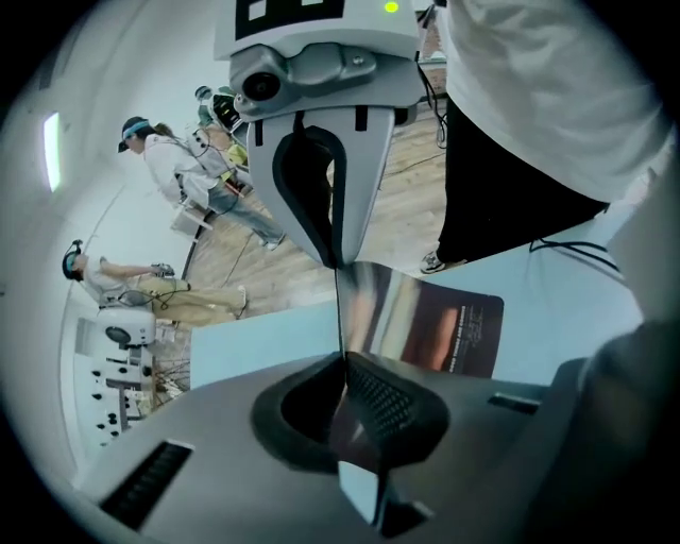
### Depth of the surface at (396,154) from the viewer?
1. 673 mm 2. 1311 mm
2

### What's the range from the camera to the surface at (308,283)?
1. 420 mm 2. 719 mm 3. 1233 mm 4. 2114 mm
3

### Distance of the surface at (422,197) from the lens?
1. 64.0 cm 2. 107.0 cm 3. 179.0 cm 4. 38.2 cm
2

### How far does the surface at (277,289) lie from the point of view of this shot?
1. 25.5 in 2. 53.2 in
2

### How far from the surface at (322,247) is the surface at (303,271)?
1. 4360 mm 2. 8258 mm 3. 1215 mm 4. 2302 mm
3

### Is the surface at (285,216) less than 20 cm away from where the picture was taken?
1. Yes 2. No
1

